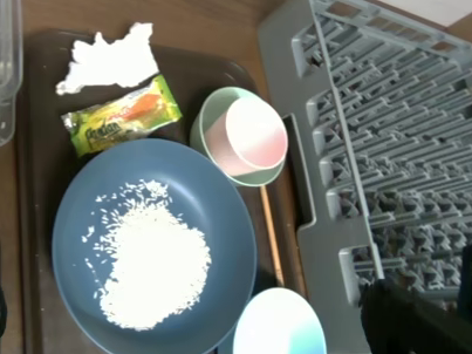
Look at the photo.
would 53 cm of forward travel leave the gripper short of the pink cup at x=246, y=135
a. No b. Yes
a.
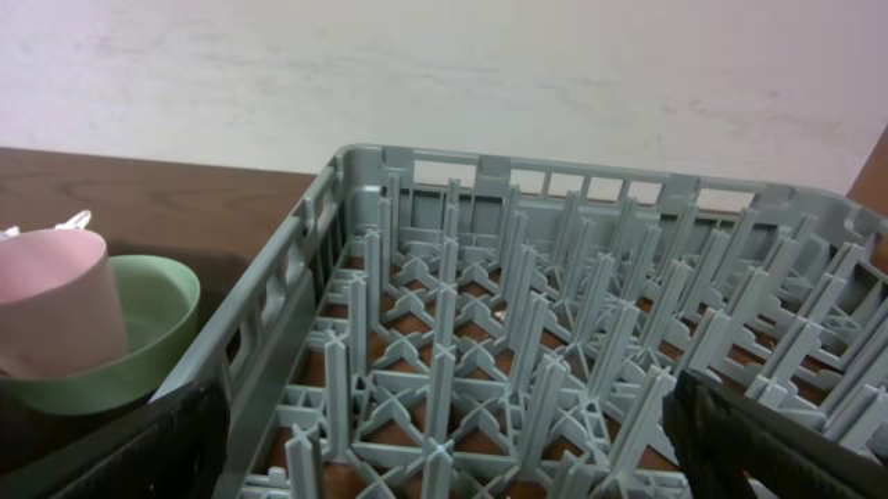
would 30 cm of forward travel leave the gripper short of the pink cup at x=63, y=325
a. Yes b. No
b.
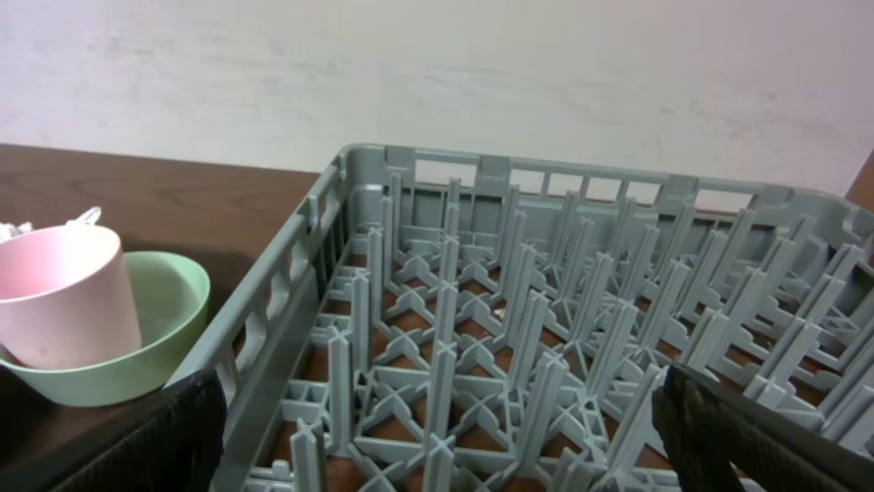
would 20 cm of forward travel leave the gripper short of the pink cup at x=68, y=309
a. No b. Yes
a.
